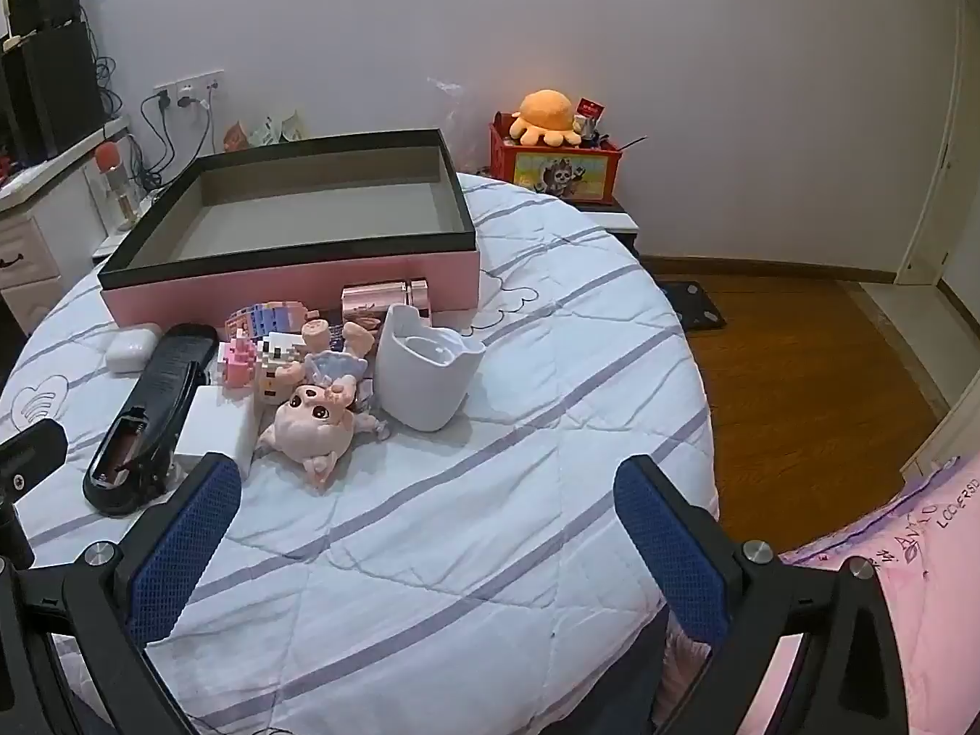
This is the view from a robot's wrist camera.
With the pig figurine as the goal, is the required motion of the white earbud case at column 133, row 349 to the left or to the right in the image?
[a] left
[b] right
b
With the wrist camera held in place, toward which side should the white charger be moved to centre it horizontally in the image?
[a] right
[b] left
a
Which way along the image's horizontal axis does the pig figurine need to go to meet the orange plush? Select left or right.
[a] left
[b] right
b
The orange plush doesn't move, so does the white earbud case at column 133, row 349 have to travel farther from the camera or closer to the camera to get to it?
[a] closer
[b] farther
b
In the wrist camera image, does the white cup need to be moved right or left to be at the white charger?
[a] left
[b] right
a
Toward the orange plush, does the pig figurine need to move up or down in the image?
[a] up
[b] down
a
